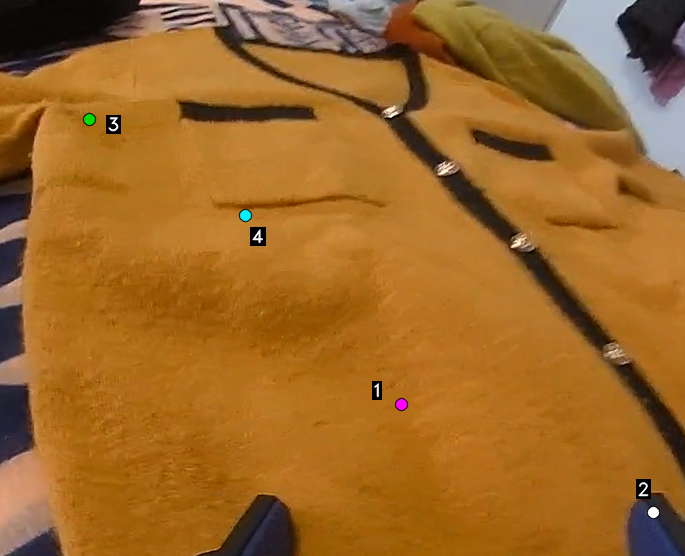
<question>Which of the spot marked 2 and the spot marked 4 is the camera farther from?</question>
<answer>spot marked 4</answer>
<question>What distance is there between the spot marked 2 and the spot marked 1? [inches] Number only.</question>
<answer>3.1</answer>
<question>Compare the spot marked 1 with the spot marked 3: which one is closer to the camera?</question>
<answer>spot marked 1</answer>
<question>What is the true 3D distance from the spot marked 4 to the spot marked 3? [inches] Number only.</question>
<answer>4.1</answer>
